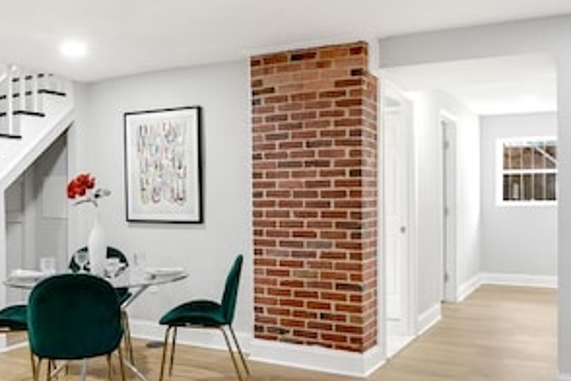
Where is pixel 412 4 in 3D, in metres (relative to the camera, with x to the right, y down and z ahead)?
(0.74, -1.08, 3.42)

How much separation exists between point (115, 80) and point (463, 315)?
4160 mm

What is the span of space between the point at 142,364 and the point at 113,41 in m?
2.38

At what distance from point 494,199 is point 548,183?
73 centimetres

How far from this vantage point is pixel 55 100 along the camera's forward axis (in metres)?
5.46

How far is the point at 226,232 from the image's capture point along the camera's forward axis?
4818 mm

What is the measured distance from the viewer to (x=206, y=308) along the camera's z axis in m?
3.89

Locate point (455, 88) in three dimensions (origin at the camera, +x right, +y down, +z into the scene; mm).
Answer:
(1574, -944, 5447)

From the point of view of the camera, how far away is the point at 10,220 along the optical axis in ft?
20.0

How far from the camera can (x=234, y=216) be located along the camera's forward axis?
478 centimetres

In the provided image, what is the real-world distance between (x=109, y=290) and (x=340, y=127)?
1.96m

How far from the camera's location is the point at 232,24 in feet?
12.4

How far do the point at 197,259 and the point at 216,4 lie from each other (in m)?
2.31

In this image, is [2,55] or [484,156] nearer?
[2,55]

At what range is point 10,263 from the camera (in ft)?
20.0

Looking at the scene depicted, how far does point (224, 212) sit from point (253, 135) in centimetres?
74

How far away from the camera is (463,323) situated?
5677mm

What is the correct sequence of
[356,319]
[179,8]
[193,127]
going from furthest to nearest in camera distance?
[193,127] > [356,319] > [179,8]

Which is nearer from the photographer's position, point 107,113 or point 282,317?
point 282,317

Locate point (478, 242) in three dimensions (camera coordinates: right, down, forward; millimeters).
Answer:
(2670, 713, 8114)

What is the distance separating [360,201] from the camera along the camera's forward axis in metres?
4.06

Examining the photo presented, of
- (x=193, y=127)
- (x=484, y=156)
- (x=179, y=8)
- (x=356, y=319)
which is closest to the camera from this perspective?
(x=179, y=8)
